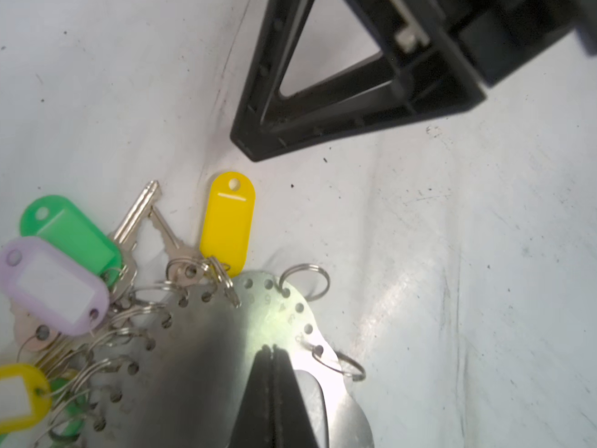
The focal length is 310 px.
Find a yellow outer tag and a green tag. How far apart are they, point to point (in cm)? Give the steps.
Yellow outer tag: pixel (232, 190), depth ~ 15.0 cm
Green tag: pixel (54, 220), depth ~ 13.1 cm
Difference in the image plane ~ 7.5 cm
Depth difference = 15.0 - 13.1 = 1.9 cm
Distance = sqrt(difference in the image plane**2 + depth difference**2) = sqrt(7.5**2 + 1.9**2) = 7.7 cm
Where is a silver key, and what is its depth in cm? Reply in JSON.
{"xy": [184, 273], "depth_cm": 13.8}
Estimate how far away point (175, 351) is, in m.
0.129
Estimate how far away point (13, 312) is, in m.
0.121
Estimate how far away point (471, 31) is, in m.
0.072
